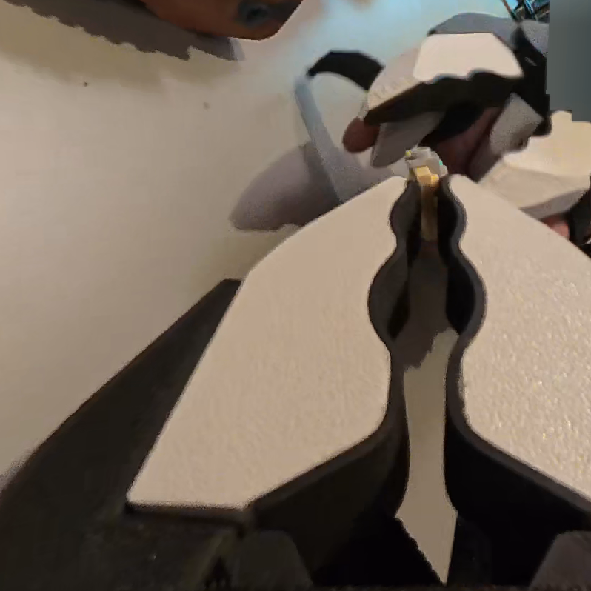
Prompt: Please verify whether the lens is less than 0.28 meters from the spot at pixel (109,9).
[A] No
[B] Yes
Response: [B] Yes

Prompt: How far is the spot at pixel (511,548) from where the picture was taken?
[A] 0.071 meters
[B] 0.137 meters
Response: [A] 0.071 meters

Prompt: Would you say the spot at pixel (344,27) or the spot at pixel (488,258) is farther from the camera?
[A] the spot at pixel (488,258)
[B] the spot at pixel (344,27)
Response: [B] the spot at pixel (344,27)

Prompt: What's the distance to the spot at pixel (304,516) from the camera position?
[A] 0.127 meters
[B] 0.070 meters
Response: [B] 0.070 meters

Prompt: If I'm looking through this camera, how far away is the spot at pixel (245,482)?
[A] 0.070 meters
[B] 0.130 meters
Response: [A] 0.070 meters

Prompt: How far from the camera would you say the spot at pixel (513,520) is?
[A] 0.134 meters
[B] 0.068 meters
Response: [B] 0.068 meters

